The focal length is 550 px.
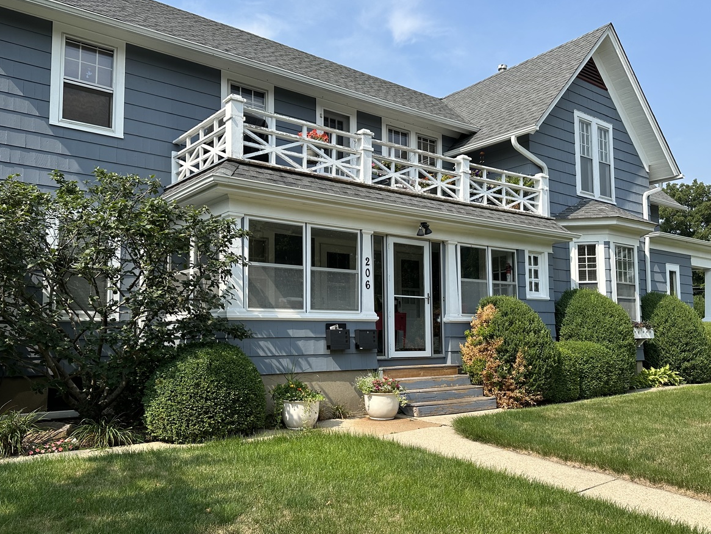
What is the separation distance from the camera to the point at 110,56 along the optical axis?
10.00m

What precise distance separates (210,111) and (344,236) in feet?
12.9

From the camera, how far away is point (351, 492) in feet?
15.5

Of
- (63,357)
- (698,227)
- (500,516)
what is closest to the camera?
(500,516)

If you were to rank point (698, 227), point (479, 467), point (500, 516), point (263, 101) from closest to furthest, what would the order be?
point (500, 516)
point (479, 467)
point (263, 101)
point (698, 227)

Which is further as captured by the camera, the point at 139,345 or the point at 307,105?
the point at 307,105

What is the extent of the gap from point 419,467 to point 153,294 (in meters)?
3.90

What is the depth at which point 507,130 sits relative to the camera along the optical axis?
13.7 m

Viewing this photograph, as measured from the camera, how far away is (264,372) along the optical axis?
27.0ft

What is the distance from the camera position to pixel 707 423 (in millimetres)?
7978

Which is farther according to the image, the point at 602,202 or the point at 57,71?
the point at 602,202

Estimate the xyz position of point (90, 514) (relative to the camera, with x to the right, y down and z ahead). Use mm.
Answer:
(-2007, 1870, 4117)

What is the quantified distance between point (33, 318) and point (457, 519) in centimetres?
558

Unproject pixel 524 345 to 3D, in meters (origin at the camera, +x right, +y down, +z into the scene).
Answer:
(3.05, 1.43, 10.03)

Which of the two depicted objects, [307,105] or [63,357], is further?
[307,105]

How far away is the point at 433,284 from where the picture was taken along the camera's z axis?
11318 millimetres

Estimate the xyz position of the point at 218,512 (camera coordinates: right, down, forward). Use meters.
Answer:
(-1.04, 1.87, 4.14)

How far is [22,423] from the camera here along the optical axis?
642cm

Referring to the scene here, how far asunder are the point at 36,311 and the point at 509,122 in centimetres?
1144

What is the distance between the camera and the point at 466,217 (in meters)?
10.9

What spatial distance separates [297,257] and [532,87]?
985 cm

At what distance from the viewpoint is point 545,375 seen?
1013cm

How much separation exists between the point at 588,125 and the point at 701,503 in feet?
42.5
